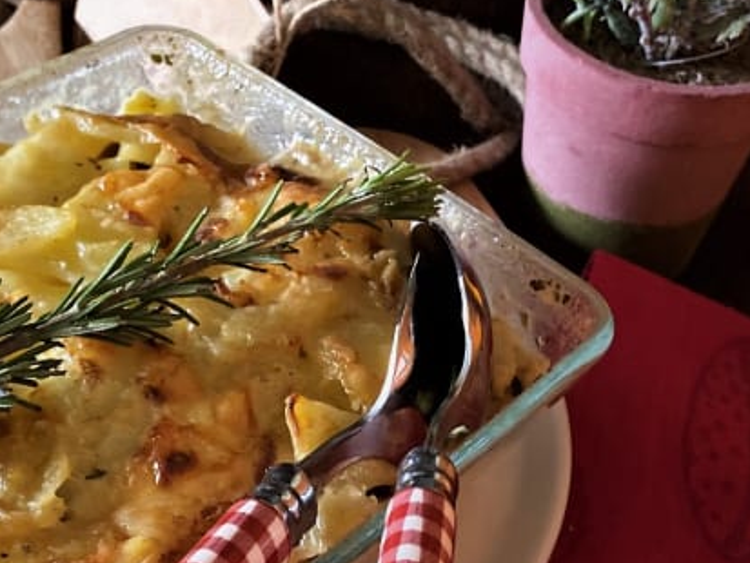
1. distance from camera to the rope at (286, 24)? Answer in inches.
25.1 inches
2. In terms of distance from the camera, by what margin does the terracotta flower pot at (632, 144) exceed the rosemary sprig at (126, 302)? Answer in inches.
4.1 inches
3. 50 inches: is the potato gratin at (108, 409) farther than that from the camera? Answer yes or no.
no
4. Let me know the depth of point (146, 218). Answer in inches.
20.5 inches
5. Now find how far the rosemary sprig at (126, 302) is from the rope at (286, 24). Answer in inches.
7.4 inches
